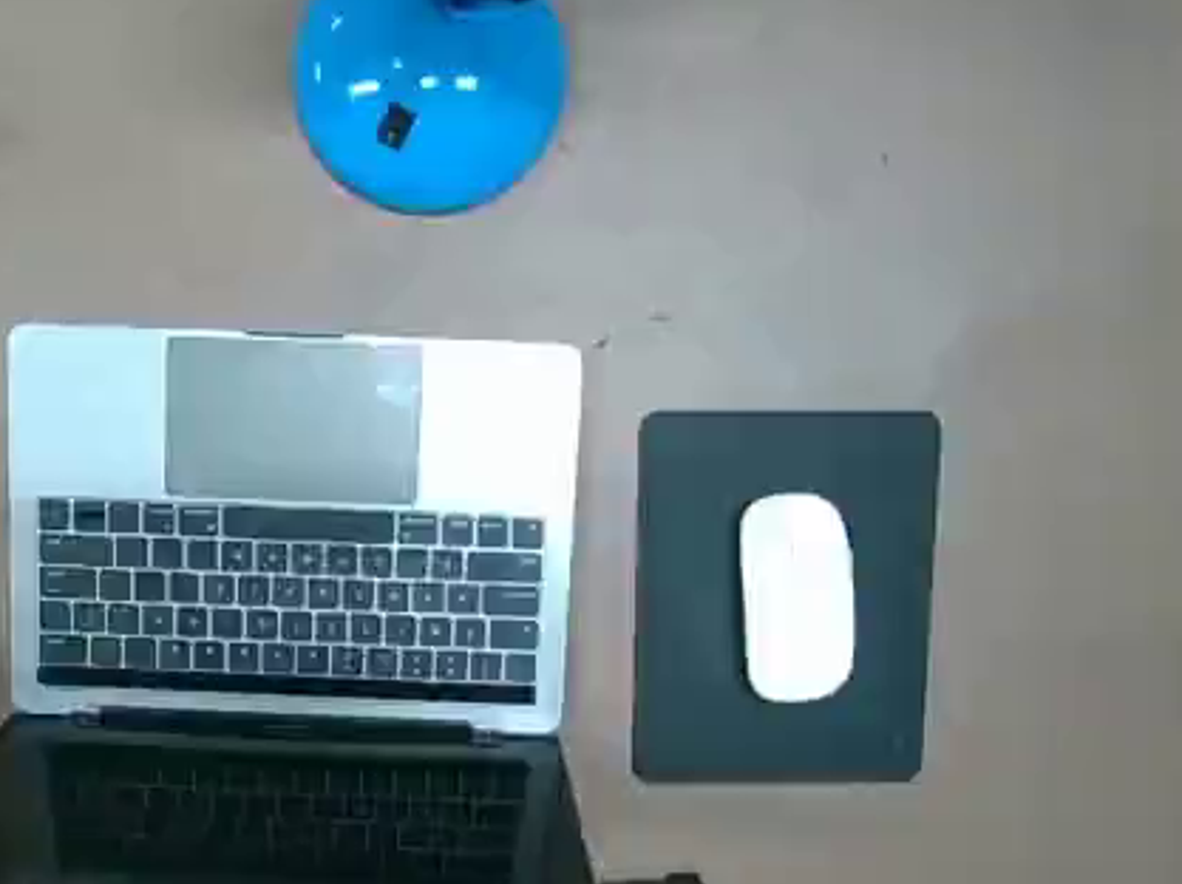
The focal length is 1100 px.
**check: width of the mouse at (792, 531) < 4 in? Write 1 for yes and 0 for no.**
1

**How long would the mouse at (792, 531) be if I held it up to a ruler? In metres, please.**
approximately 0.112 m

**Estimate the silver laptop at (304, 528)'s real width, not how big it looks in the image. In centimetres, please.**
approximately 20.5 cm

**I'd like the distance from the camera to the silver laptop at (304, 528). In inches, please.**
approximately 23.4 in

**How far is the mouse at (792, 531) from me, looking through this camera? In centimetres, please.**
approximately 57.8 cm

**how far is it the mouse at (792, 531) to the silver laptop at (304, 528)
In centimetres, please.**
approximately 25.9 cm

